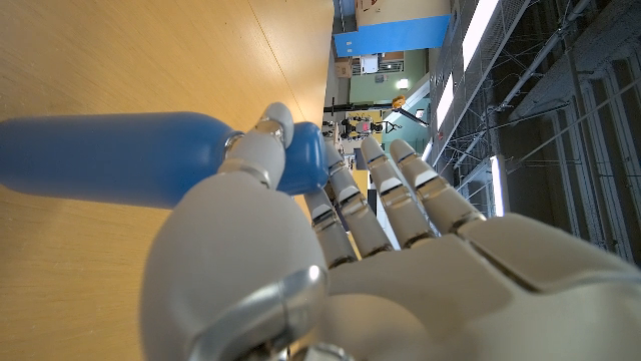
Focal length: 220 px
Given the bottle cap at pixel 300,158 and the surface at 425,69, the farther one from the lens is the surface at 425,69.
